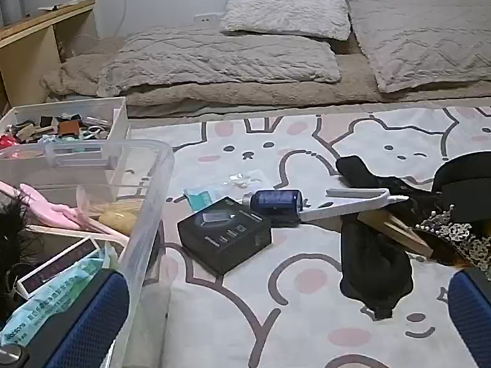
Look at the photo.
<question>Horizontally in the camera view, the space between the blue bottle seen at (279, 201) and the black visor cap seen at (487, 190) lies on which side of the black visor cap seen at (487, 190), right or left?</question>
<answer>left</answer>
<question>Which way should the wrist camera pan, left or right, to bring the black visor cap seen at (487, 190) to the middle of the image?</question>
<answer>right</answer>
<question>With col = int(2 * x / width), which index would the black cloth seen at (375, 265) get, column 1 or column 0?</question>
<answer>column 1</answer>
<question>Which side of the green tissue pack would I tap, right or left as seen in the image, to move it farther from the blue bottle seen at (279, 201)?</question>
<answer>right</answer>
